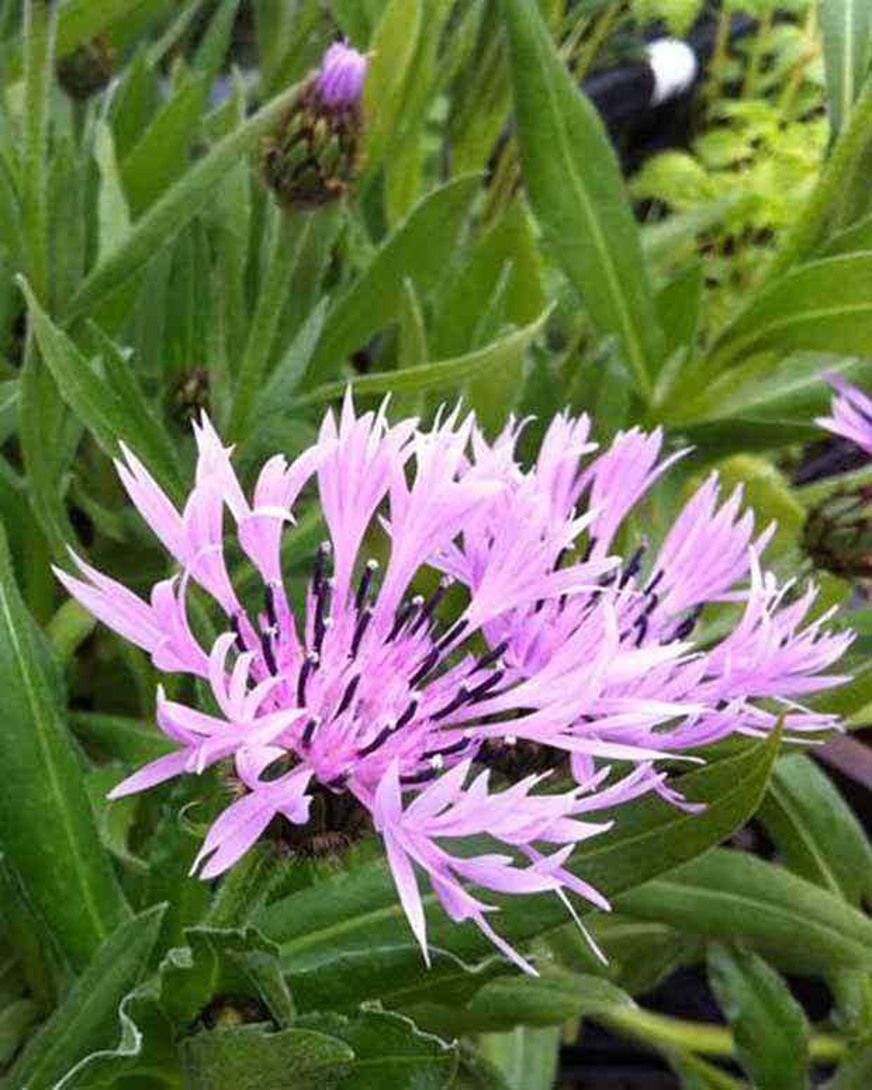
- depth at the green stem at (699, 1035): 0.362 m
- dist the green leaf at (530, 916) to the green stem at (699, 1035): 0.127 m
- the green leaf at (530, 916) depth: 0.244 m
